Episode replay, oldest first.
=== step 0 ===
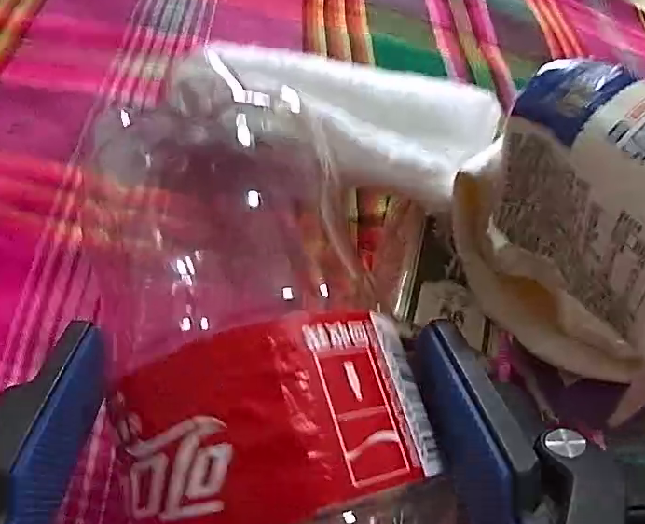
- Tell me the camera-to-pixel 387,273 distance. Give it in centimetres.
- 13.5 cm.
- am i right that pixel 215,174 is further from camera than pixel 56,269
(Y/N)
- N.
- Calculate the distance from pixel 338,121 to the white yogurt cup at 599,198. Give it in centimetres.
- 6.5 cm.
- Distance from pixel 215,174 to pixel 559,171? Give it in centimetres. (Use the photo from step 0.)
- 6.7 cm.
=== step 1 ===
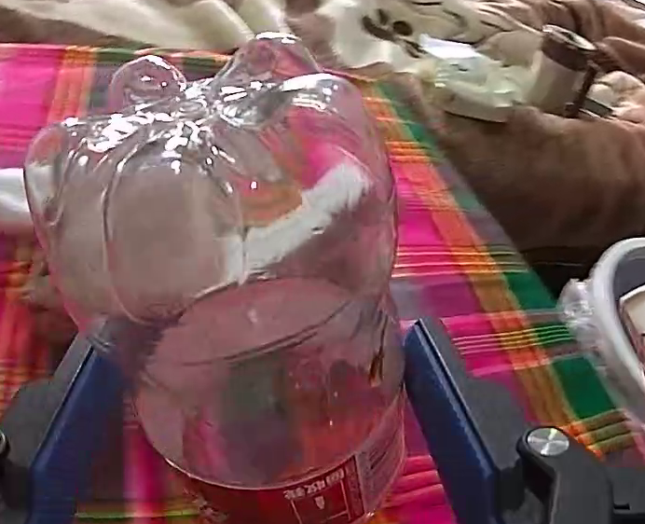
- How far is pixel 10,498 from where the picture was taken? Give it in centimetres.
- 6.9 cm.
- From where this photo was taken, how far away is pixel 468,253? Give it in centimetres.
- 37.3 cm.
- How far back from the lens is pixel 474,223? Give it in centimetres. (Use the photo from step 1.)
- 39.9 cm.
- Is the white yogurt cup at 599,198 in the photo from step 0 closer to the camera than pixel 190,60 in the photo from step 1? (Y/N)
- Y.
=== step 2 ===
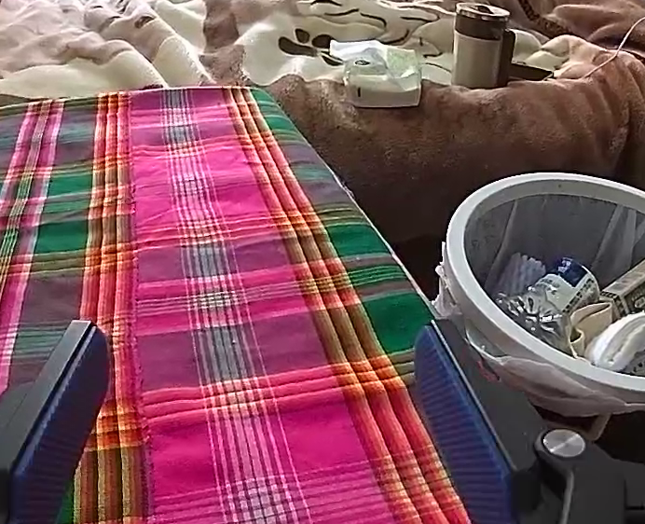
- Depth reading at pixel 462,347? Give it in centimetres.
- 10.8 cm.
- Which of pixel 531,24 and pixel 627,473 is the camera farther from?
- Pixel 531,24.
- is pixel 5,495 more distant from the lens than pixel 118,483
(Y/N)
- N.
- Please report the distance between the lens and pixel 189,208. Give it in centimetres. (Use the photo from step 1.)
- 9.6 cm.
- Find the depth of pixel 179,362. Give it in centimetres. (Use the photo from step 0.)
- 9.2 cm.
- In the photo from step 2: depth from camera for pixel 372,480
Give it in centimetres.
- 22.7 cm.
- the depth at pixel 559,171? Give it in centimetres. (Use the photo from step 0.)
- 10.4 cm.
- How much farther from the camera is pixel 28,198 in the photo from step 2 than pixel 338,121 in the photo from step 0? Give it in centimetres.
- 25.1 cm.
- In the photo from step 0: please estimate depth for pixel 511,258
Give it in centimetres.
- 12.0 cm.
